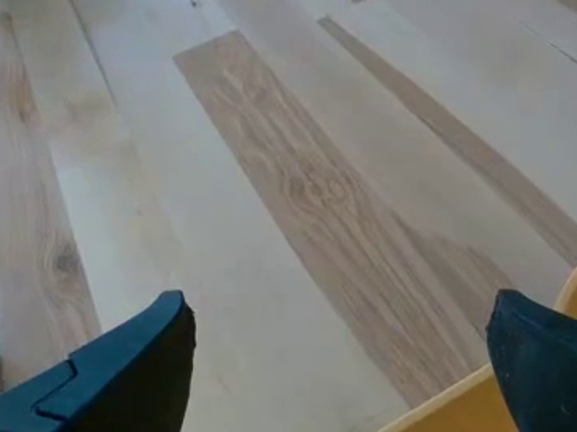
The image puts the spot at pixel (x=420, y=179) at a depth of 24.4 cm.
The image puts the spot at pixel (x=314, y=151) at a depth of 26.5 cm.
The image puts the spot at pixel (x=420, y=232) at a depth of 22.6 cm.
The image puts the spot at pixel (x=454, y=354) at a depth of 19.2 cm.
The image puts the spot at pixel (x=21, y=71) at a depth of 35.3 cm.
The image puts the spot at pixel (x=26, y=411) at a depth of 5.9 cm.
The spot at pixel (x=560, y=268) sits 20.6 cm from the camera.
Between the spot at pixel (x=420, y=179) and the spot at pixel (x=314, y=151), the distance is 5.5 cm.
